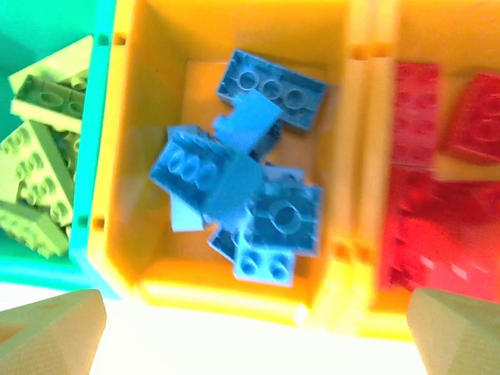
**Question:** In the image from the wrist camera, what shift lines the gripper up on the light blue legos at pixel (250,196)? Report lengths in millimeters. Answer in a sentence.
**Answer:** It needs 2 mm to the left and 8 mm up.

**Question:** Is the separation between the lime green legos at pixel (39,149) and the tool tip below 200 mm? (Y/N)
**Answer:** Y.

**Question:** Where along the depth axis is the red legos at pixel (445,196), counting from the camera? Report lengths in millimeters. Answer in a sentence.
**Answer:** The red legos at pixel (445,196) sits about 165 mm away.

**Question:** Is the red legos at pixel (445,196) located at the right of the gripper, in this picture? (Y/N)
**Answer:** Y.

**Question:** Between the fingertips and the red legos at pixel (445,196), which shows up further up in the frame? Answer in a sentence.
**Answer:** In the frame, the red legos at pixel (445,196) appears further up.

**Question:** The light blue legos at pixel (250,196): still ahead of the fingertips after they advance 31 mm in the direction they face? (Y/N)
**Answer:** Y.

